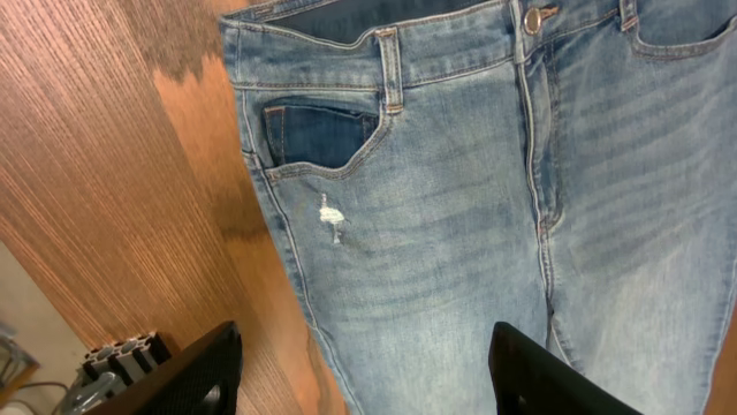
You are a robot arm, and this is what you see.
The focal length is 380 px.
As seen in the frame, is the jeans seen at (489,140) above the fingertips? yes
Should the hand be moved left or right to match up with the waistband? right
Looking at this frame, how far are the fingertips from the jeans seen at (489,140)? 22.8 centimetres
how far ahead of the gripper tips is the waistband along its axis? 20.7 centimetres
